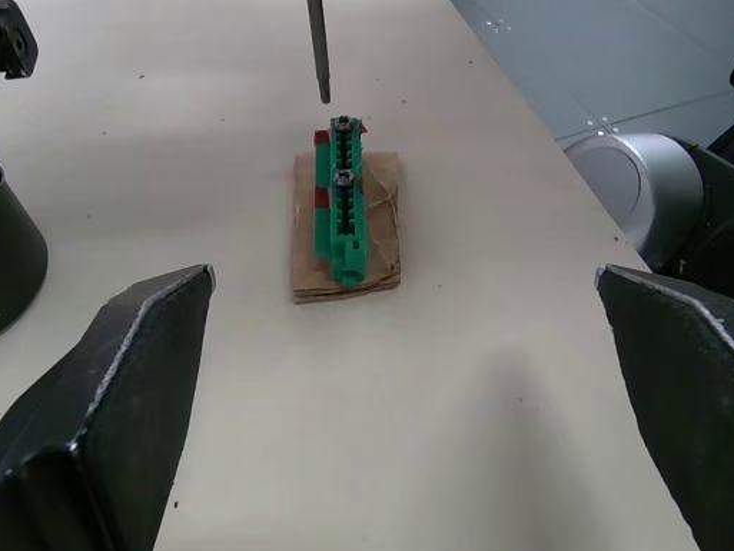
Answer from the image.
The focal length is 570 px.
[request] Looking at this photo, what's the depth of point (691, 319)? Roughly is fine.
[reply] Depth: 7 cm.
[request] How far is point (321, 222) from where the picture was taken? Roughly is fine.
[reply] It's 14 cm away.
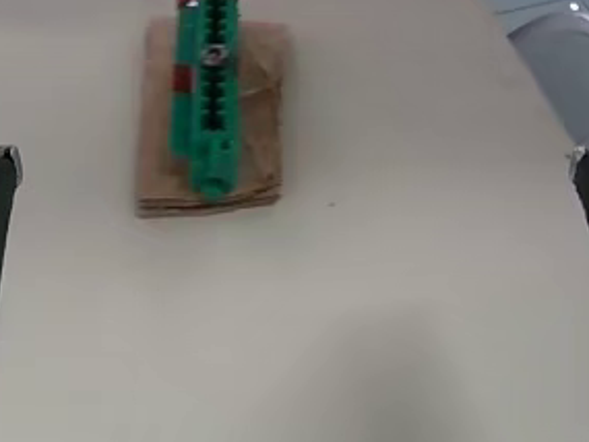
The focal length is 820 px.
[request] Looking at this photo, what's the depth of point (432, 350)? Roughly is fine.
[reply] Depth: 14 cm.
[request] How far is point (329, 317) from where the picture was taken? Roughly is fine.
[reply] It's 14 cm away.
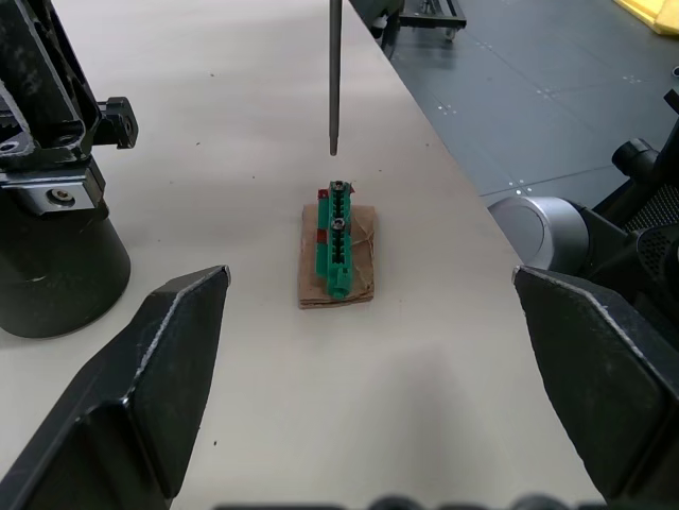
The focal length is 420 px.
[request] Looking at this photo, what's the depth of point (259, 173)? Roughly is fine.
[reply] Depth: 19 cm.
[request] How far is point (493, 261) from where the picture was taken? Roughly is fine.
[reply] It's 16 cm away.
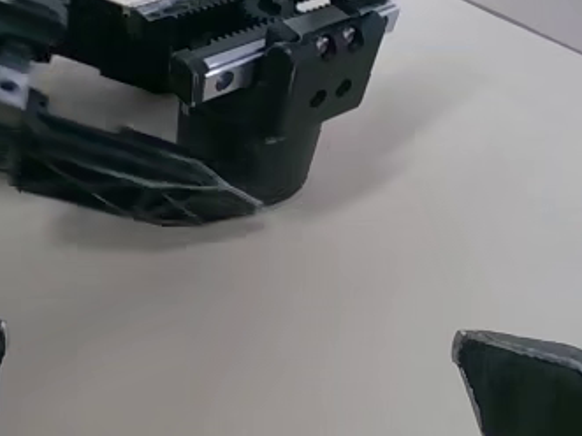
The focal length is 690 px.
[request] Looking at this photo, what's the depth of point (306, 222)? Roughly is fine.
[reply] Depth: 23 cm.
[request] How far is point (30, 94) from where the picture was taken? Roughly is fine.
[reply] It's 18 cm away.
